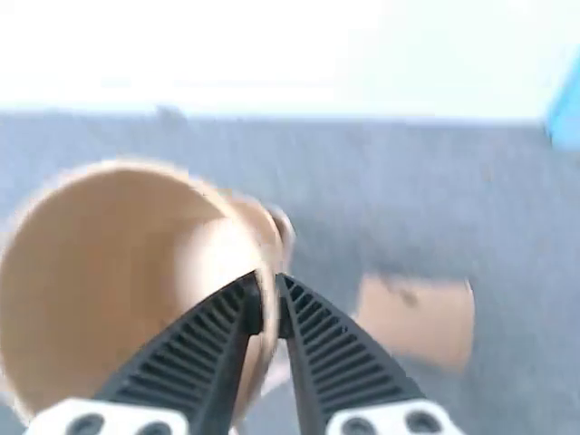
depth from camera for the spot at 408,38
Tell me briefly. Estimated at 0.459 meters.
Next, the distance between the spot at 532,46 and the spot at 377,31. Tell me briefly. Around 0.176 meters.
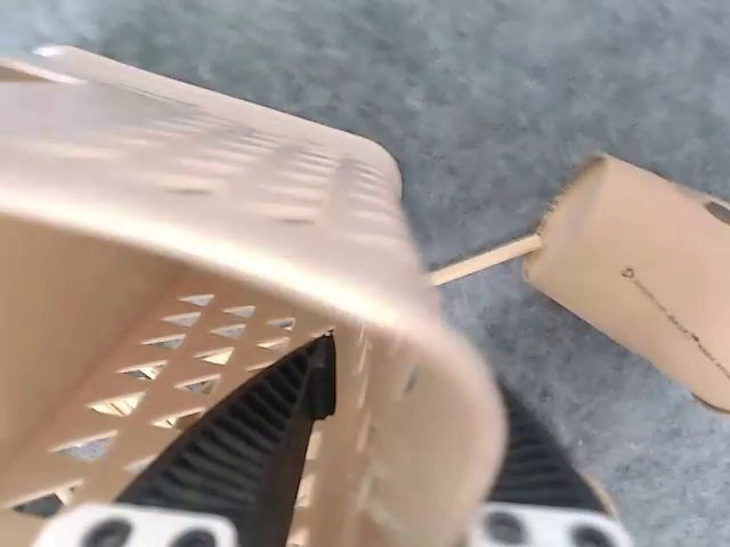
depth from camera for the spot at 514,369
Tell me briefly. Estimated at 0.237 meters.
Next, the distance between the spot at 114,27 and the spot at 550,310. Tell me briefly. Around 0.214 meters.
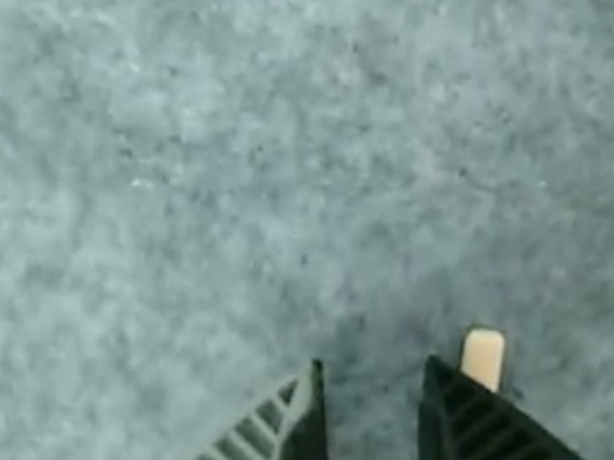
depth from camera for the spot at 101,209
Tell me briefly. Estimated at 0.119 meters.
Next, the distance between the spot at 613,105 and the spot at 512,107. Tell me briefly. Around 0.014 meters.
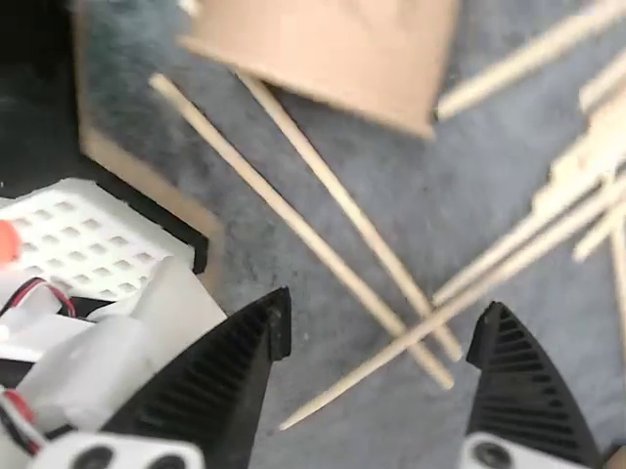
depth from camera for the spot at 176,239
Tell me briefly. Estimated at 0.185 meters.
Next, the distance between the spot at 113,150 and the spot at 176,239. Tell me briefly. Around 0.042 meters.
